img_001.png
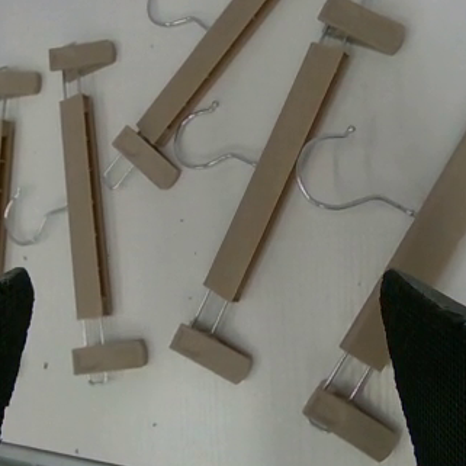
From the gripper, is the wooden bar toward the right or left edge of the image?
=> Right.
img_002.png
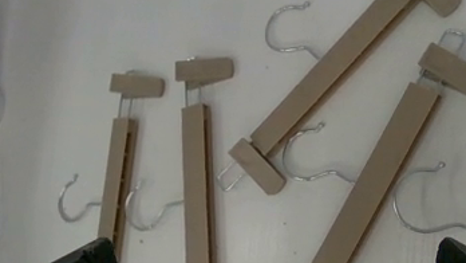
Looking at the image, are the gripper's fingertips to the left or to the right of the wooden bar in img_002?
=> Left.
